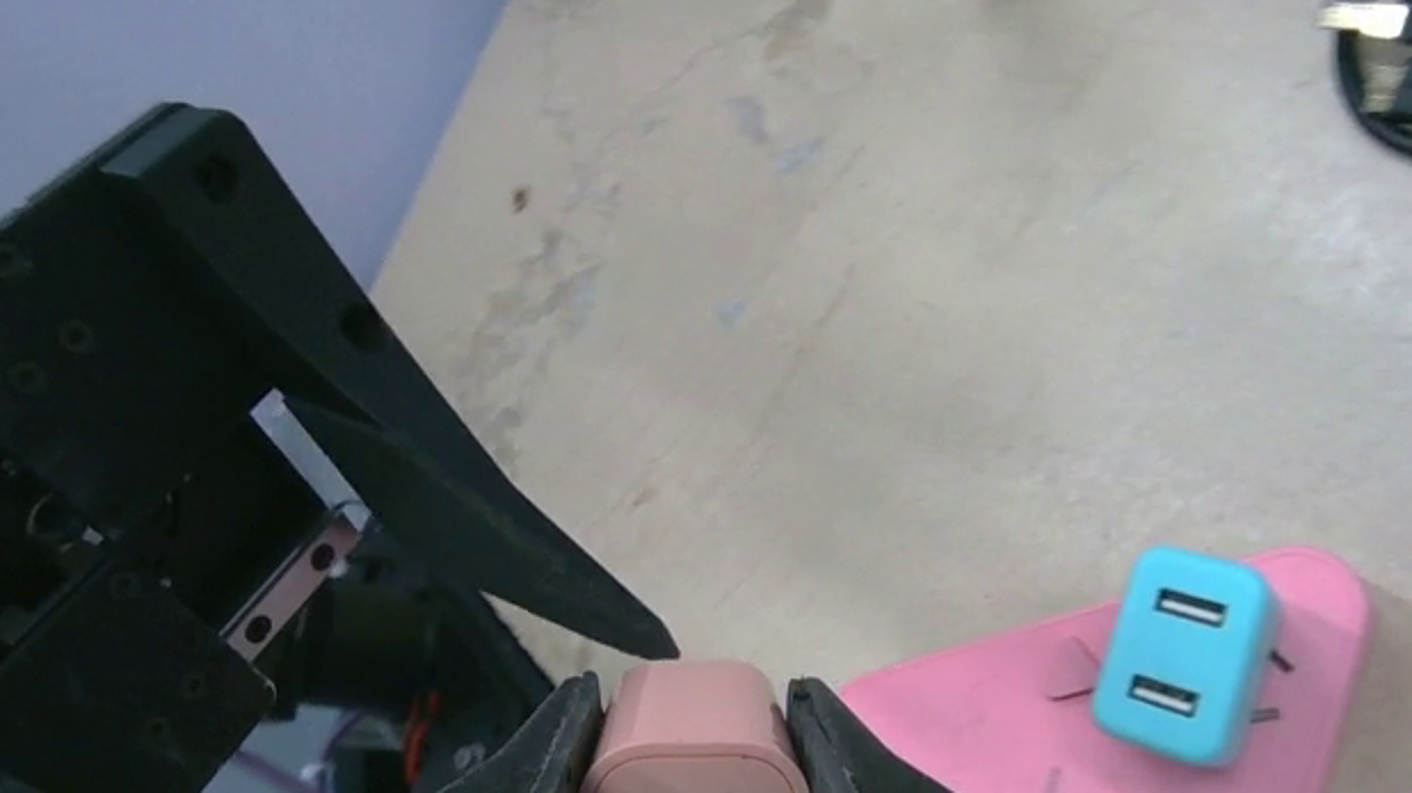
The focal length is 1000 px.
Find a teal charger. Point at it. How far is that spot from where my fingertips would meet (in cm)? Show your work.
Where the fingertips would meet: at (698, 672), depth: about 14.8 cm
Teal charger: at (1193, 636), depth: about 19.3 cm
Forward = object depth - fingertip depth = 19.3 - 14.8 = 4.5 cm
Right of the fingertips: about 9.6 cm
Down from the fingertips: about 0.1 cm
Total distance = sqrt(forward^2 + right^2 + down^2) = sqrt(4.5^2 + 9.6^2 + 0.1^2) = 10.6 cm
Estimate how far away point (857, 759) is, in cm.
9.8
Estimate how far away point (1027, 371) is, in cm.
31.9
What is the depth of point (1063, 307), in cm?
31.5
